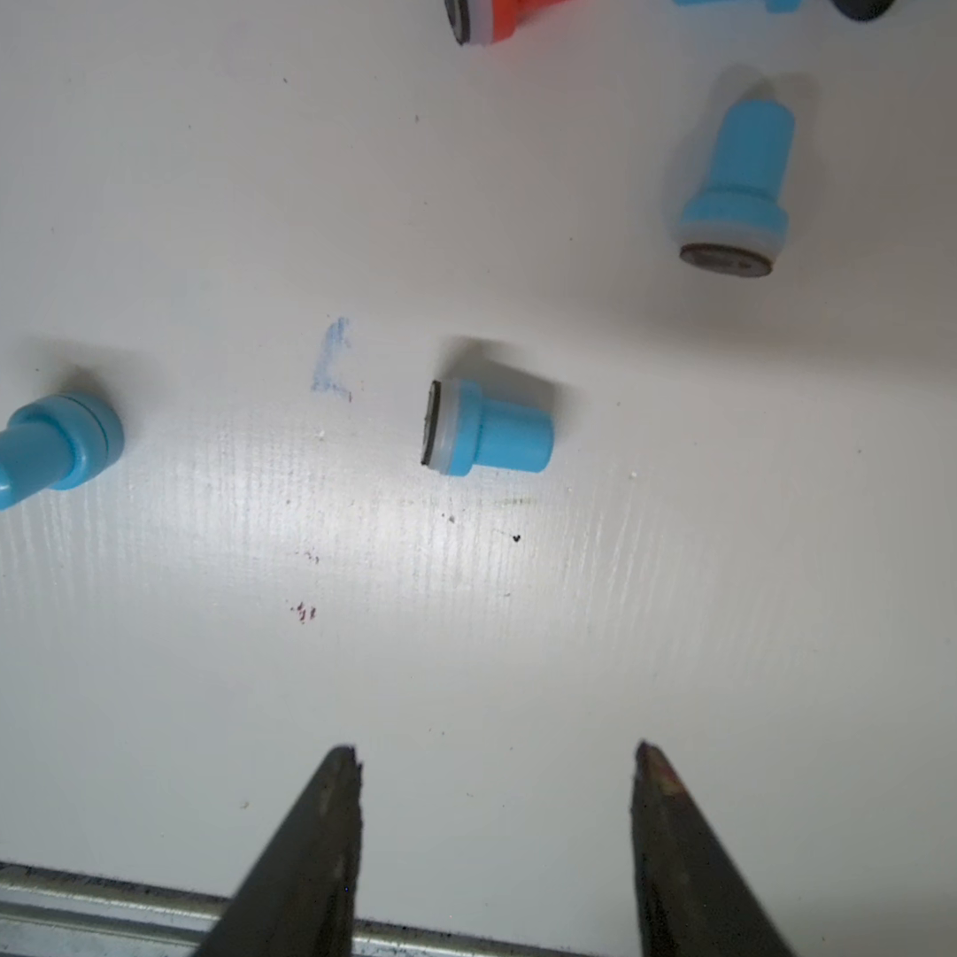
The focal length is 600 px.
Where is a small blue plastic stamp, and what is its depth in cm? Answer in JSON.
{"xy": [60, 443], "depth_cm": 17.1}
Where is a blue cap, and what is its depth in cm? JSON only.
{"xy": [733, 229], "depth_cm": 14.2}
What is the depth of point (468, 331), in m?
0.177
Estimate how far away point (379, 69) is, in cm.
15.8
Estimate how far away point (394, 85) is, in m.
0.159
